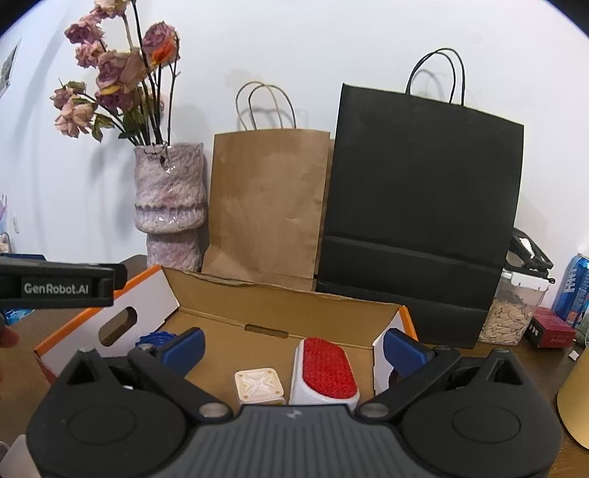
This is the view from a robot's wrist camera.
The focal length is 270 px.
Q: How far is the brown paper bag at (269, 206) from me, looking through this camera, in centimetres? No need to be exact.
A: 39
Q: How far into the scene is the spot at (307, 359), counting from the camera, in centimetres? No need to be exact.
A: 24
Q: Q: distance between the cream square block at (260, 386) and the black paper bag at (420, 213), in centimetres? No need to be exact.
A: 26
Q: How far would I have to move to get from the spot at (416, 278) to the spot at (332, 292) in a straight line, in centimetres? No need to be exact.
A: 11
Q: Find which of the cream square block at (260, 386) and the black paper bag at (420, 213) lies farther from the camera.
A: black paper bag
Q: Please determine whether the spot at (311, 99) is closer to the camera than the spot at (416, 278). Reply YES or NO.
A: NO
